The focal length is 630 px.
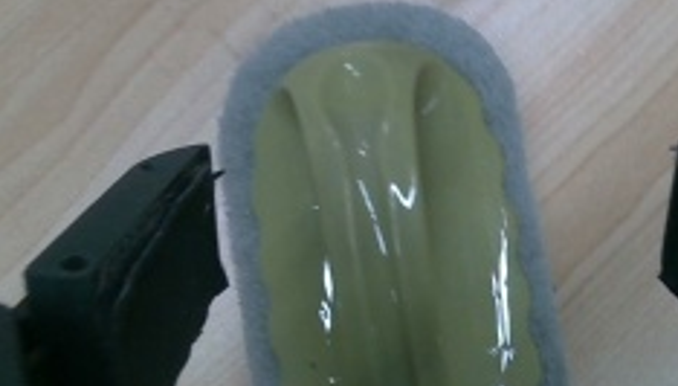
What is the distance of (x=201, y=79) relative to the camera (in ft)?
0.615

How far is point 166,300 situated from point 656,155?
0.476 feet

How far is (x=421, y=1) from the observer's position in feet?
0.596

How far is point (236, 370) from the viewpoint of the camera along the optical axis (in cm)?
18.3

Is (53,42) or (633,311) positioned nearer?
(633,311)

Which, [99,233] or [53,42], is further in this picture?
[53,42]

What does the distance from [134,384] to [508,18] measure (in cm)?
14.7

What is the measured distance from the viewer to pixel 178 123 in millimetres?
188

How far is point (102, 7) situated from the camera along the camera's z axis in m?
0.192

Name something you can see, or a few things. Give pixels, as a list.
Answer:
- scrubber (386, 277)

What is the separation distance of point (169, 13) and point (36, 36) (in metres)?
0.042

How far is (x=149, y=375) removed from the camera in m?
0.078

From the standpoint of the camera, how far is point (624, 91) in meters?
0.174

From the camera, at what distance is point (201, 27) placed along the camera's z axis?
0.618ft

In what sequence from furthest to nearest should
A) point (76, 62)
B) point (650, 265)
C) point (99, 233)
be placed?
point (76, 62) > point (650, 265) > point (99, 233)

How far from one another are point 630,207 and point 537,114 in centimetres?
3.6

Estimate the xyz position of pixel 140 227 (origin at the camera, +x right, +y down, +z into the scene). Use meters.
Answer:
(-0.023, 0.004, 0.077)

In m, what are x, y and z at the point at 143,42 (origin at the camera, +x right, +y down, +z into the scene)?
(-0.059, -0.046, 0.190)
